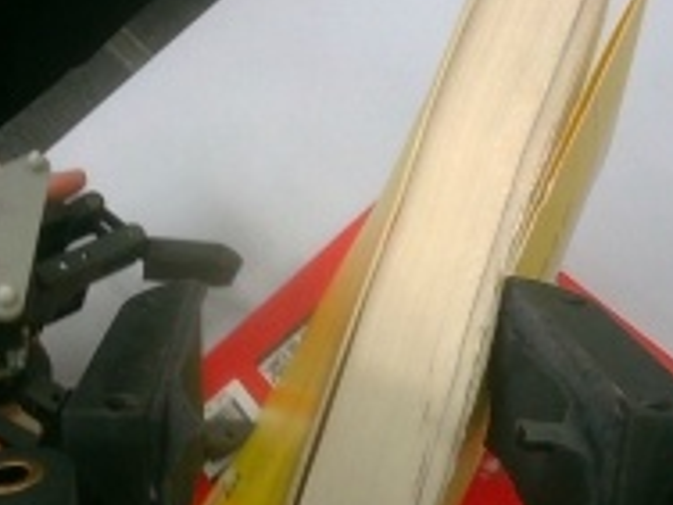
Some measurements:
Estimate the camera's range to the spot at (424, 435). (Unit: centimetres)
~9.7 cm.
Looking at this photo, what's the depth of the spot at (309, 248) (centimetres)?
~35.8 cm.
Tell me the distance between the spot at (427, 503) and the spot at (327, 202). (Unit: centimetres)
~27.7 cm.
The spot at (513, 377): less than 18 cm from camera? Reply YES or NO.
YES.
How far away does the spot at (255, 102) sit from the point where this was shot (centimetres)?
~41.4 cm.
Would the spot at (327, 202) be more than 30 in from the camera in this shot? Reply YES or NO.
NO.
